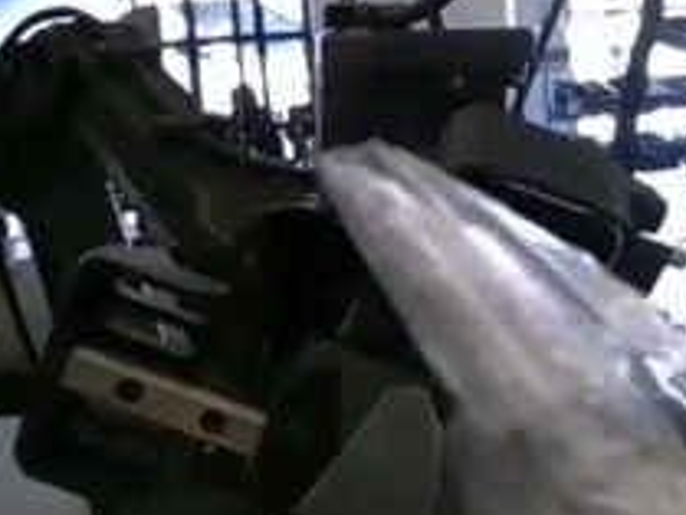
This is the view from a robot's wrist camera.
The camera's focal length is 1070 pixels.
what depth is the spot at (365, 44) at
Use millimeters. Looks like 305mm.
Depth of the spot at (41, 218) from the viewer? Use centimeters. Roughly 54.6cm.
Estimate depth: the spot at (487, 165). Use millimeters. It's about 247mm away.
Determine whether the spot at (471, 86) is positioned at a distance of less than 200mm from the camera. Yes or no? No.
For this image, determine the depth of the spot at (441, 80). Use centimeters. About 30.4cm.
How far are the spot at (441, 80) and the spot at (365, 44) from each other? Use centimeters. About 2.4cm apart.
